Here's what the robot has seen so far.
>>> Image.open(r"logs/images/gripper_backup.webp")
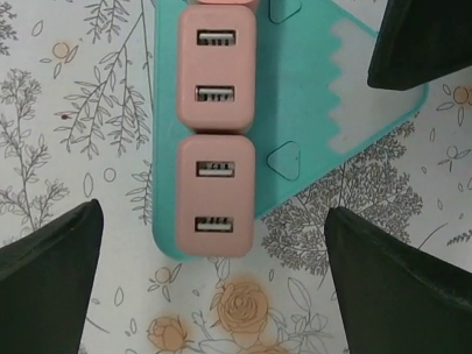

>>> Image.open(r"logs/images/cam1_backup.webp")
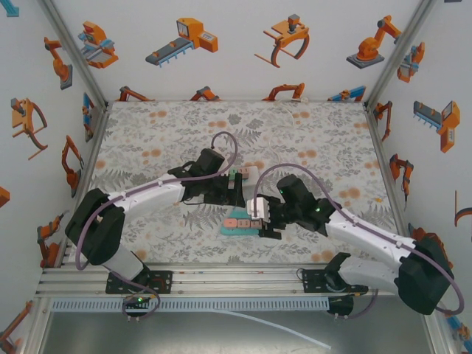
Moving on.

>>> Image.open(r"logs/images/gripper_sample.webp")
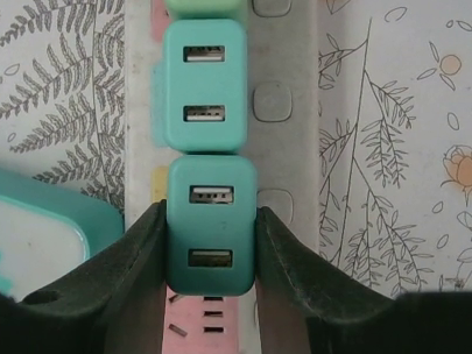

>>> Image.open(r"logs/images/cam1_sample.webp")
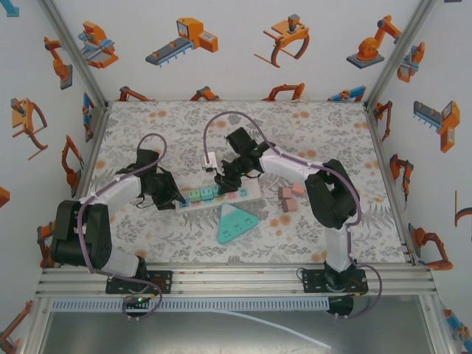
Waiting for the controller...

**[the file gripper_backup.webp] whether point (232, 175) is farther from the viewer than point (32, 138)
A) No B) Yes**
A)

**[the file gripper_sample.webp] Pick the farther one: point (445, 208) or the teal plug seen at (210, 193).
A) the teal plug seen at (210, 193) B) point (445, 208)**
B)

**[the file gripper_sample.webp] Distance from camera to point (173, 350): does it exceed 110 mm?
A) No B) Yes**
B)

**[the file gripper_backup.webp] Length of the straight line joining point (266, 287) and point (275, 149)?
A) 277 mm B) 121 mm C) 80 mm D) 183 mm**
C)

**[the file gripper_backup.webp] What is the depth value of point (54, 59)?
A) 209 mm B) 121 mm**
A)

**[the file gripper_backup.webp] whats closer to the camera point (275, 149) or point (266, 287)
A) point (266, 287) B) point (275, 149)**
B)

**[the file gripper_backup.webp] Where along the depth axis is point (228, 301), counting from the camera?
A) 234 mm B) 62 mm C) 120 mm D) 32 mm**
A)

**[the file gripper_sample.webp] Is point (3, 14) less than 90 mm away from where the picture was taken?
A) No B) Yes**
A)

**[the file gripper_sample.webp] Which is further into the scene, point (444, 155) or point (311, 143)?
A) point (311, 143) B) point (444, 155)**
B)

